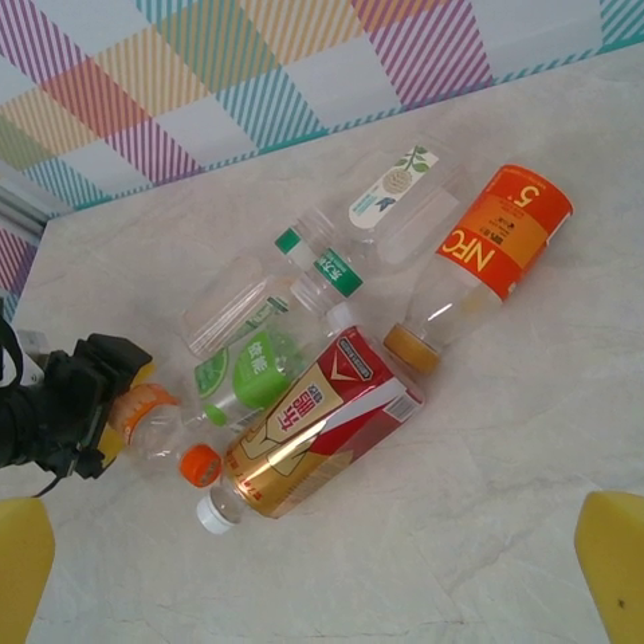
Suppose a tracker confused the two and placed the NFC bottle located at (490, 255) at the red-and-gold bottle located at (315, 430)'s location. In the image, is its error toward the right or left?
left
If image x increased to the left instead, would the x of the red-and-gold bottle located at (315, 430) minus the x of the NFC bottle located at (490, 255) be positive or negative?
positive
